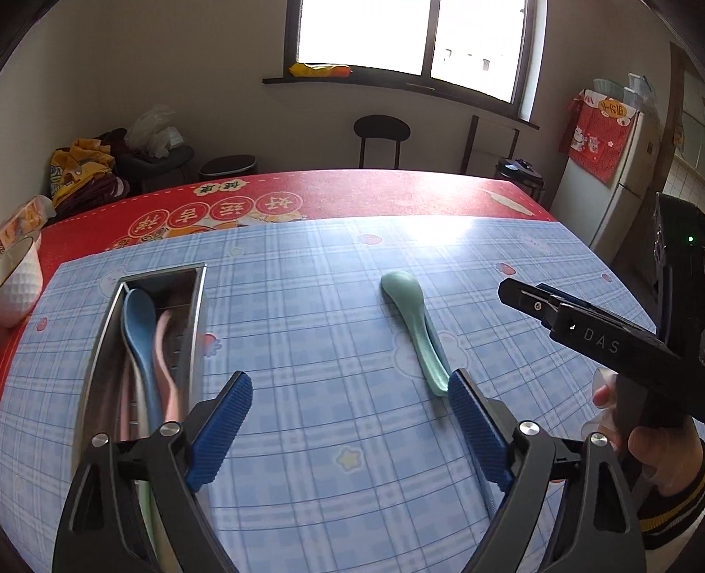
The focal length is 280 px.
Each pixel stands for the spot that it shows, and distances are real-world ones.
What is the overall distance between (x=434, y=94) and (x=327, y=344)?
1330 millimetres

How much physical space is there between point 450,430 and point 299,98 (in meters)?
1.21

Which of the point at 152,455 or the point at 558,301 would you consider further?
the point at 558,301

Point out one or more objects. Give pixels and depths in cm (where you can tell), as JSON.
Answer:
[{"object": "stool", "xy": [379, 131], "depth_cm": 105.7}, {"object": "white bowl", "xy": [14, 285]}, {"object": "pink spoon", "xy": [159, 352], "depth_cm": 15.9}, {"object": "fridge", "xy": [620, 190]}, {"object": "mint-green spoon", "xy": [413, 325], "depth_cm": 22.8}, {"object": "blue spoon", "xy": [138, 321], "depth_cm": 18.1}]

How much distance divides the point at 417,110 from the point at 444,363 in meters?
1.27

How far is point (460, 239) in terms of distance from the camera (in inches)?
14.17

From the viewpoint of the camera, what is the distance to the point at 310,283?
0.881 feet

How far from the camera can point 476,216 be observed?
424 millimetres

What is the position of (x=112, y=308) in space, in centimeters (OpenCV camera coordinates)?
(-20.0, 1.6, 16.7)

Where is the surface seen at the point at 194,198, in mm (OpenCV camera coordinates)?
(-269, -152, 403)

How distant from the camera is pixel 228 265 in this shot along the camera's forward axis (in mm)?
278

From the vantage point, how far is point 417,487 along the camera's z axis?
0.14 meters

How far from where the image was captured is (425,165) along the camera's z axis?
4.235 feet

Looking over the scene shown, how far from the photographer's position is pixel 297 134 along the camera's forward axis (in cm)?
104.2

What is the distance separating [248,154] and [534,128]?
63.57 inches

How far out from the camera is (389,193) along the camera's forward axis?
0.45 metres

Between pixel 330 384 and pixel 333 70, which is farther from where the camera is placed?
pixel 333 70

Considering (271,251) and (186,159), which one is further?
(186,159)
